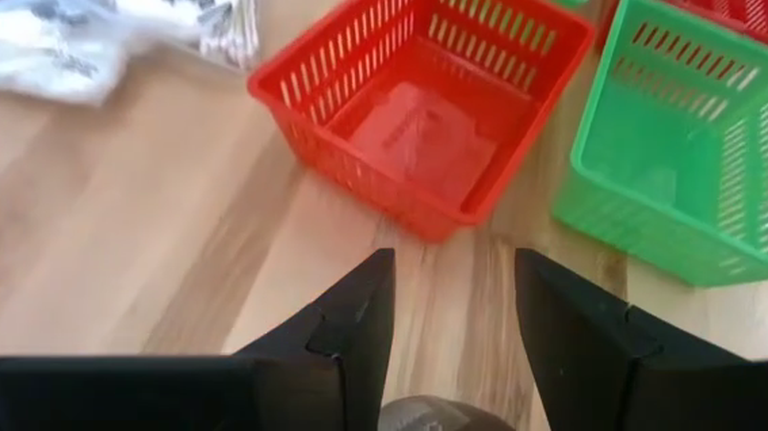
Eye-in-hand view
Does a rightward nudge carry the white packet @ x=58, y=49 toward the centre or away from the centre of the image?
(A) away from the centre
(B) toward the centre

(B)

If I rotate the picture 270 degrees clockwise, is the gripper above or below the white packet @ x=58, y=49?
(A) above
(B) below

(A)

